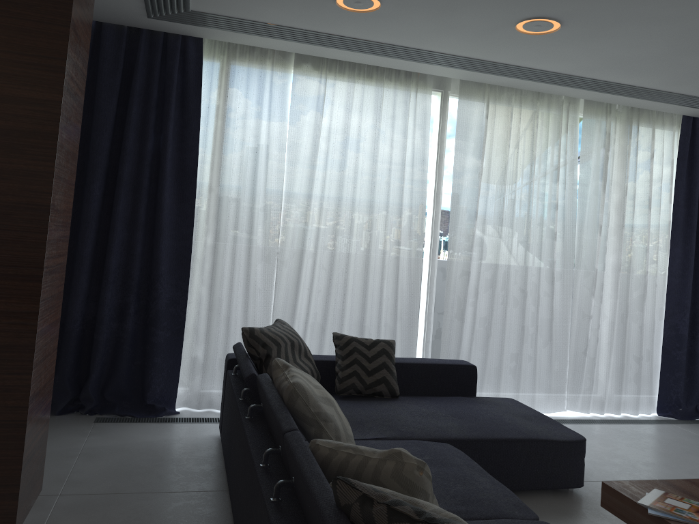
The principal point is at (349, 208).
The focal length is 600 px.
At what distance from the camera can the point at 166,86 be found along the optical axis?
409 centimetres

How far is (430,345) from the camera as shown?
468 centimetres

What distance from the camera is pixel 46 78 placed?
2400 millimetres

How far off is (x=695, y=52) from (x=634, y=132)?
59.5 inches

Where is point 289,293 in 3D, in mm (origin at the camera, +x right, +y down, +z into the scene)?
(-435, 612, 4346)

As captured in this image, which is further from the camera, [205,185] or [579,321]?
[579,321]

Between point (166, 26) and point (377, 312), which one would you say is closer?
point (166, 26)

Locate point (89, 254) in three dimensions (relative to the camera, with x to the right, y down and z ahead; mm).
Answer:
(-1683, 297, 3896)

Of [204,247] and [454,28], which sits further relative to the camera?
[204,247]

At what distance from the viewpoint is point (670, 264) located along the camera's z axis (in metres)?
5.10

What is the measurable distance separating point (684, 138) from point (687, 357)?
6.16ft

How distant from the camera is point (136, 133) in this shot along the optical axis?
4036 mm

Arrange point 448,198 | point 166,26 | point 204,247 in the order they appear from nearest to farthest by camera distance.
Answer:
point 166,26, point 204,247, point 448,198

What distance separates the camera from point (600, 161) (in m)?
4.96

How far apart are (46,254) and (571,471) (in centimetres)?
279

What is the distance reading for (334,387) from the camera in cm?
373

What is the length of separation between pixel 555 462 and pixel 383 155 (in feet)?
7.84

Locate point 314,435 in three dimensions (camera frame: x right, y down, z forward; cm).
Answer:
(-13, 87, 229)

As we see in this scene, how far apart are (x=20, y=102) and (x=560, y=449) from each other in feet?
10.00

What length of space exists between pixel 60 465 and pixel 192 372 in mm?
1212

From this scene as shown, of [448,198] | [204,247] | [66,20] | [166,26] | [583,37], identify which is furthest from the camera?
[448,198]

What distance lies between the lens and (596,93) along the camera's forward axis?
470 cm

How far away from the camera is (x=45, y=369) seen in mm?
2578
